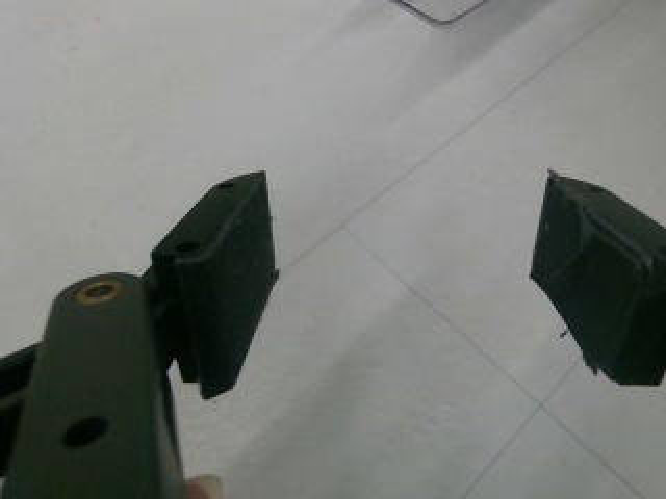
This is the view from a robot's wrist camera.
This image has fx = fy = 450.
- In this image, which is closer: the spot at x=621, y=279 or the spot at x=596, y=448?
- the spot at x=621, y=279
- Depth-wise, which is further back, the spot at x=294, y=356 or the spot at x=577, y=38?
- the spot at x=577, y=38
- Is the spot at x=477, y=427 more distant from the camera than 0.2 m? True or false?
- false
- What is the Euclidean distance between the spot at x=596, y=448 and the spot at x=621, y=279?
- 0.072 m
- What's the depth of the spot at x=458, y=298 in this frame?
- 0.152 m
